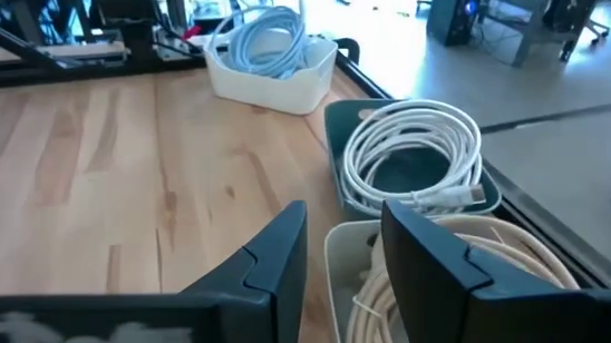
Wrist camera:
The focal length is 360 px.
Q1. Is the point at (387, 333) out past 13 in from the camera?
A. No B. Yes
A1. A

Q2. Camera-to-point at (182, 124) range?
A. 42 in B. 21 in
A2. B

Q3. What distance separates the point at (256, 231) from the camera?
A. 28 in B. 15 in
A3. B

